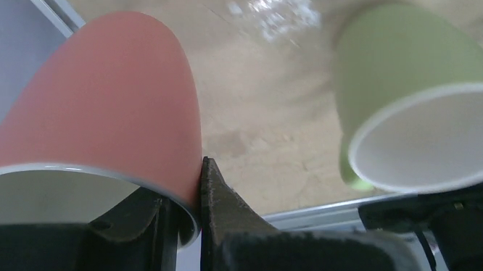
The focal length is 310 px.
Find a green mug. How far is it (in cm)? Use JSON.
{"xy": [421, 82], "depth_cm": 13.7}
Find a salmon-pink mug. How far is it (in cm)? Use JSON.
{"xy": [97, 137], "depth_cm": 9.6}
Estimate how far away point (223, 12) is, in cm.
22.3
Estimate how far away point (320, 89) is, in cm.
26.4
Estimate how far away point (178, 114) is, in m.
0.125
